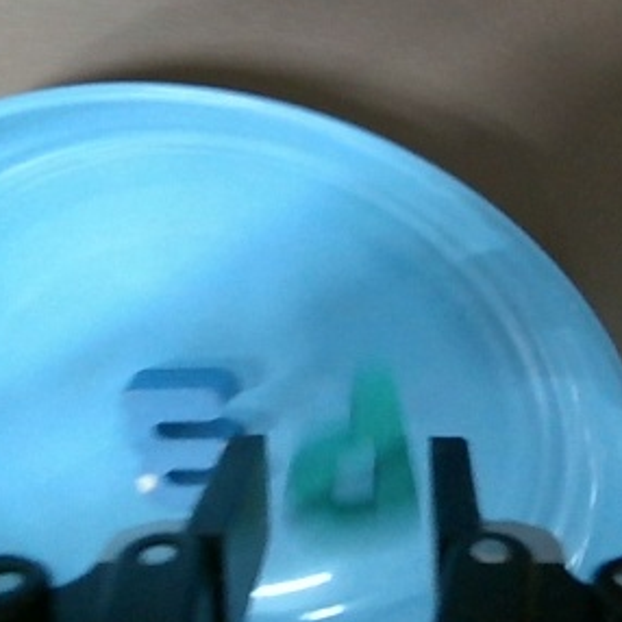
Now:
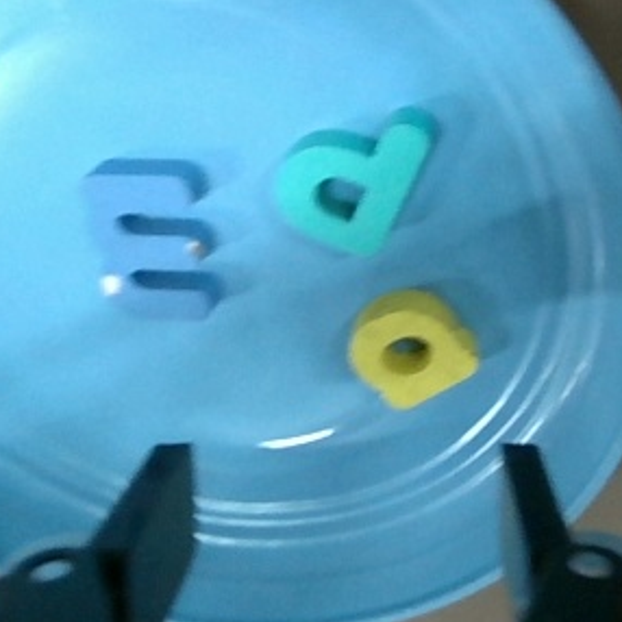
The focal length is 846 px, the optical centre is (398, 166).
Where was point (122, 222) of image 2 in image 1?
[158, 429]
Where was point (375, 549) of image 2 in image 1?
out of view
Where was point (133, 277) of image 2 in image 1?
[168, 476]
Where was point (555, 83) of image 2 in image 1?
[550, 305]
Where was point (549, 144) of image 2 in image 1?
[546, 350]
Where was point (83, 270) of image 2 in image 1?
[120, 472]
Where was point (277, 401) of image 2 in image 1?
[303, 575]
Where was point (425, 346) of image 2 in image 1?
hidden
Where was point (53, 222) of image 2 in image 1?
[90, 429]
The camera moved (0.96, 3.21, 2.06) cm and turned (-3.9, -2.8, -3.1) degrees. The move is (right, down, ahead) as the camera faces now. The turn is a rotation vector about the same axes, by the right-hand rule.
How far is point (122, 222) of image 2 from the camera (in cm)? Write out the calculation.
In image 1: (158, 429)
Lens distortion: small
With the camera's turn undone = (158, 429) rotated by (3.9, 2.8, 3.1) degrees = (194, 352)
Disparity in y = 352 - 222 = 130 px
Pixels from centre = 352 - 166 = 186 px
Depth = (focal length × move down - pixels from centre × move ahead) / disparity = (846 × 3.21 - 186 × 2.06) / 130 = (2715.66 - 383.16) / 130 = 2332.5 / 130 = 17.9 cm
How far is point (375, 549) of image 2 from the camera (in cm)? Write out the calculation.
In image 1: out of view, so can't triangulate
Depth ≈ 20.3 cm
